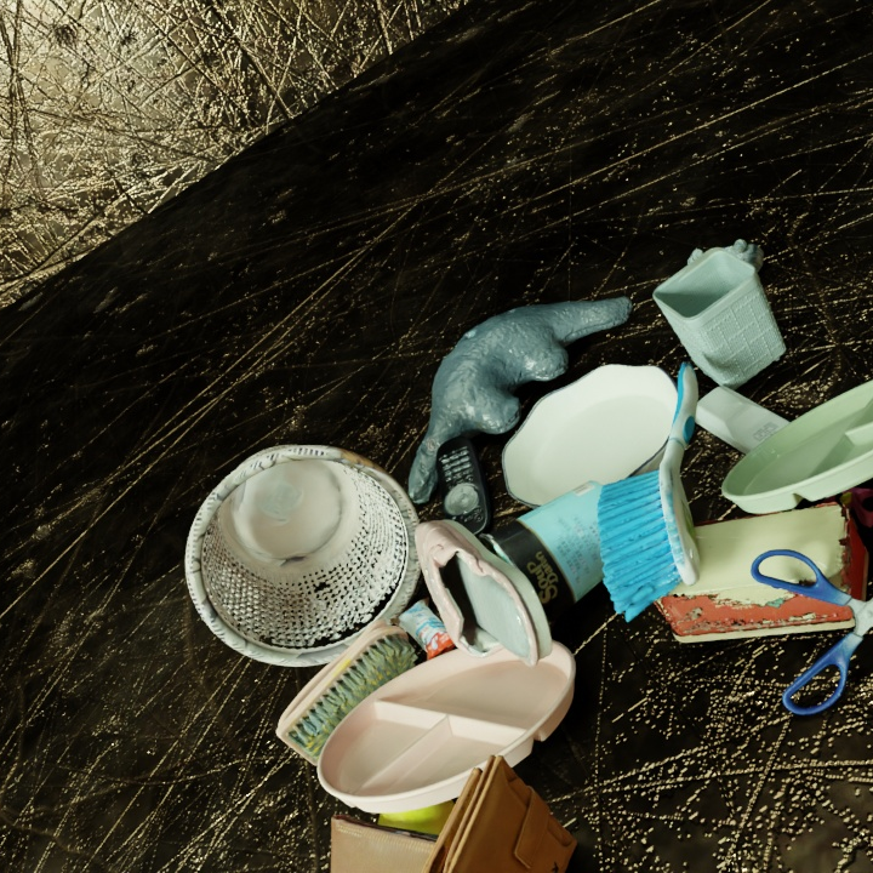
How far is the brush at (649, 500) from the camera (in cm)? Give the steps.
Opposite edges: (689, 363), (629, 620)
True size across the view ≈ 23.5 cm
Apparent size = √((689 - 629)² + (620 - 363)²) = 264 px
Focal length ≈ 1110 px
Distance from the camera = focal length · true size / apparent size = 1110 · 23.5 / 264 = 98.8 cm
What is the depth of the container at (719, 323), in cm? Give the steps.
Opposite edges: (693, 251), (766, 367)
True size across the view ≈ 14.3 cm
Apparent size = √((766 - 693)² + (367 - 251)²) = 137 px
Distance from the camera = focal length · true size / apparent size = 1110 · 14.3 / 137 = 115.9 cm
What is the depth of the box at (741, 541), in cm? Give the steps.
Opposite edges: (655, 603), (866, 580)
True size across the view ≈ 17.4 cm
Apparent size = √((866 - 655)² + (603 - 580)²) = 212 px
Distance from the camera = focal length · true size / apparent size = 1110 · 17.4 / 212 = 91.1 cm
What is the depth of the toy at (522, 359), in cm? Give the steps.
Opposite edges: (411, 500), (625, 297)
True size across the view ≈ 35.0 cm
Apparent size = √((625 - 411)² + (500 - 297)²) = 295 px
Distance from the camera = focal length · true size / apparent size = 1110 · 35.0 / 295 = 131.7 cm
